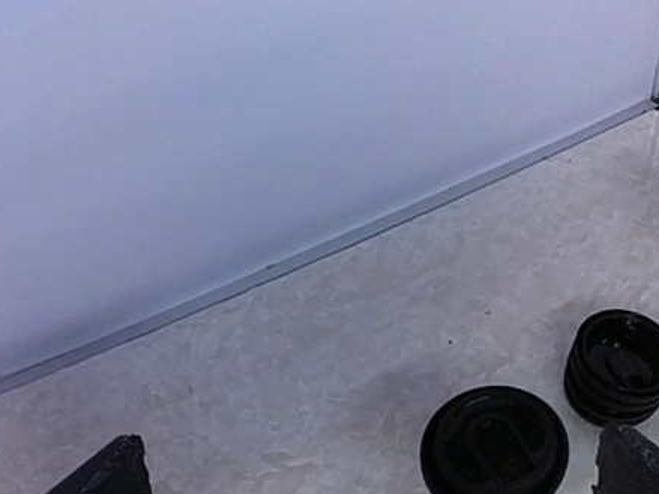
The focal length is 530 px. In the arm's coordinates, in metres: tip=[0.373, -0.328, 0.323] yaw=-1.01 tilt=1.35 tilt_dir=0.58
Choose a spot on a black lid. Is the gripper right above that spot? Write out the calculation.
Black lid: pixel (496, 443)
Going straight down, the gripper lands: below the picture
Error right in the picture ≈ 0.050 m
Error up in the picture ≈ 0.089 m
Picture right, in the arm's axes = (cos(yaw), sin(yaw)) = (cos(-1.01), sin(-1.01)) = (0.532, -0.847)
Picture up, in the arm's axes = (-sin(yaw), cos(yaw)) = (0.847, 0.532)
Move = error right × picture right + error up × picture up = 0.050 × (0.532, -0.847) + 0.089 × (0.847, 0.532) = (0.102, 0.005) m
New position = tip + move = (0.373, -0.328) + (0.102, 0.005) = (0.475, -0.323) m
Length of the move = √(0.102² + 0.005²) = 0.102 m
Lined up (within 0.02 m)? 0.102 ≥ 0.02, so no
